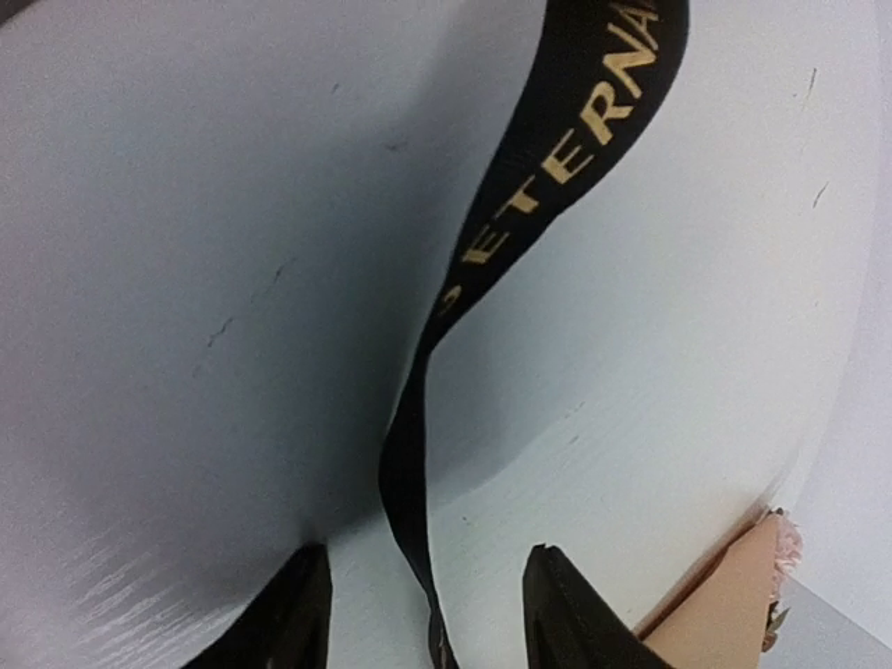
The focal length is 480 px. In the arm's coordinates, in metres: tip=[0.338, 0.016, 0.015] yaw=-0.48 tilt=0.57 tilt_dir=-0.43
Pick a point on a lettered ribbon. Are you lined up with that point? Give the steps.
Lettered ribbon: pixel (558, 154)
Going straight down, the gripper lands at: (402, 525)
Offset right in the image ~ 0.036 m
Offset up in the image ~ 0.081 m
Image right, in the arm's axes = (cos(yaw), sin(yaw)) = (cos(-0.48), sin(-0.48)) = (0.887, -0.462)
Image up, in the arm's axes = (-sin(yaw), cos(yaw)) = (0.462, 0.887)
Move = offset right * image right + offset up * image up = 0.036 * (0.887, -0.462) + 0.081 * (0.462, 0.887) = (0.069, 0.055) m
New position = tip + move = (0.338, 0.016) + (0.069, 0.055) = (0.407, 0.071) m
Distance to move = sqrt(0.069**2 + 0.055**2) = 0.088 m
Lined up (within 0.02 m)? 0.088 >= 0.02, so no
